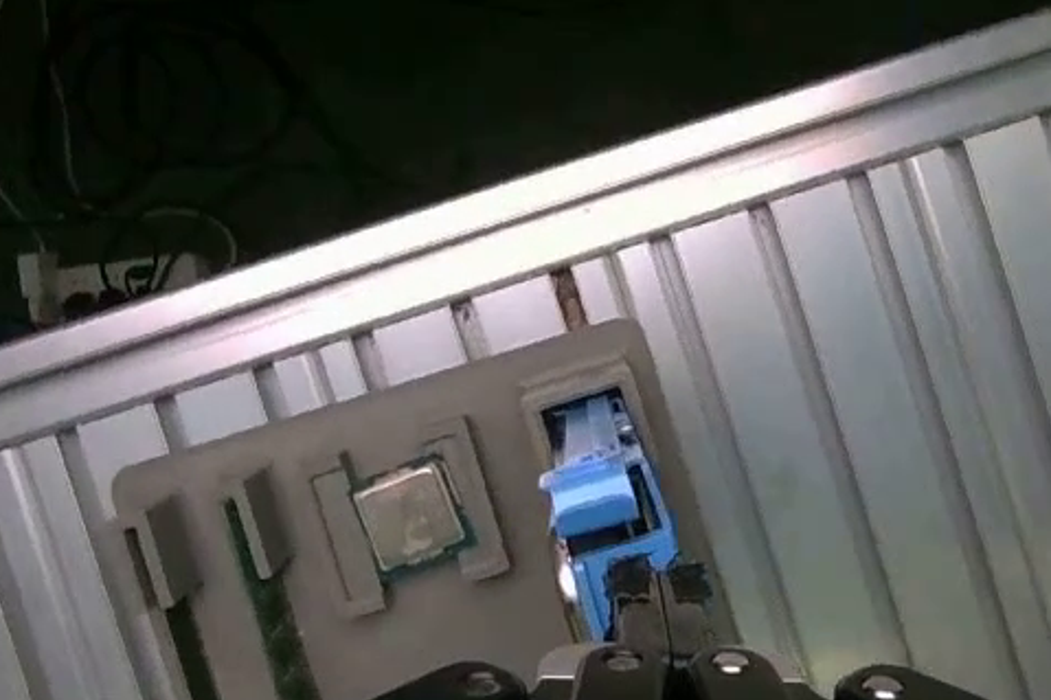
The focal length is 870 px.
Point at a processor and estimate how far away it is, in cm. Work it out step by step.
Position in the image: (409, 514)
Edges: (395, 473), (425, 563)
Apparent span = √((425 − 395)² + (563 − 473)²) = 95 px
Real span ≈ 3.4 cm
Depth = focal length × real span / apparent span = 870 × 3.4 / 95 = 31.1 cm
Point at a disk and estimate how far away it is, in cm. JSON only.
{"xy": [591, 492], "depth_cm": 17.2}
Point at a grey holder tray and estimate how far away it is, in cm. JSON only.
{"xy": [503, 586], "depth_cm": 32.4}
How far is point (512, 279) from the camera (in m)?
0.333
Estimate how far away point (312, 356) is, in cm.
33.0
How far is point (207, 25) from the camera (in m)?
1.136
